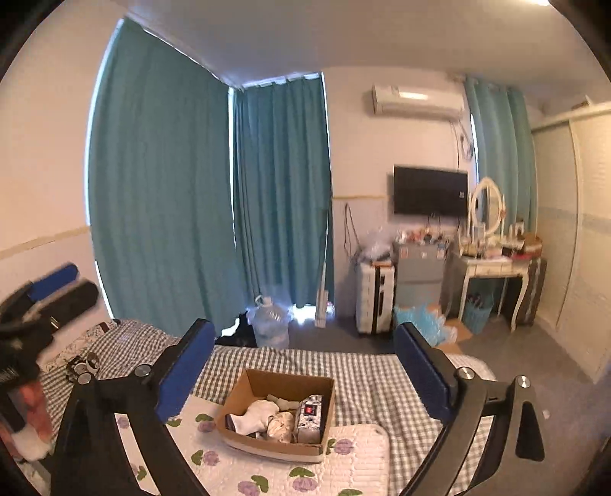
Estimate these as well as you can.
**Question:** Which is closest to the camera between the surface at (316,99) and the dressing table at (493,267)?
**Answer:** Closer: the dressing table at (493,267)

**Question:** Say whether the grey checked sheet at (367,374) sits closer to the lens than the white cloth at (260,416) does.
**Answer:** no

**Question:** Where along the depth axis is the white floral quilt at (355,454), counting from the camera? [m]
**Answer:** It's 0.362m away.

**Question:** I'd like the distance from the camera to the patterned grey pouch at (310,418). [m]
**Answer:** That's 0.379m.

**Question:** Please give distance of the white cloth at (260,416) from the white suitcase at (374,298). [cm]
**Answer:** Just about 147.9cm.

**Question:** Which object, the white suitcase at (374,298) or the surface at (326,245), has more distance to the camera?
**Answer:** the surface at (326,245)

